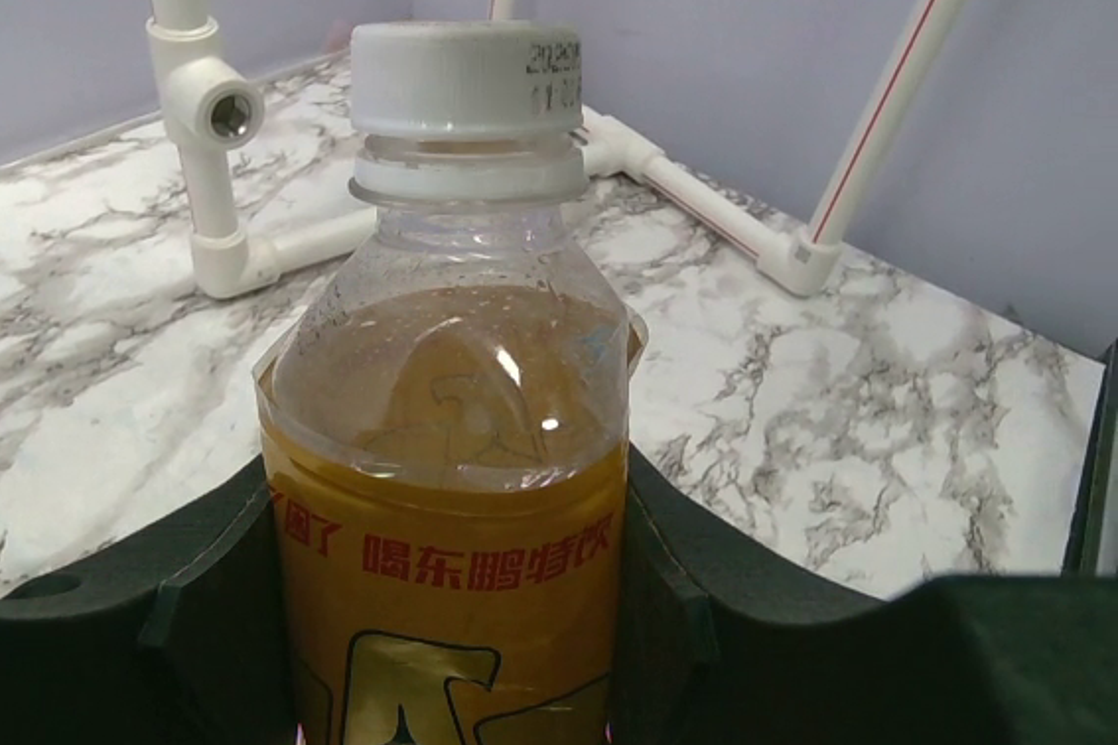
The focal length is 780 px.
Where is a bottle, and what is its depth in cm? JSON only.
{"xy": [450, 517], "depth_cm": 8.9}
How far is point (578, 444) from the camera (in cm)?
9.4
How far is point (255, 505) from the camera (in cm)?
10.3
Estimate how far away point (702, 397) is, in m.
0.493
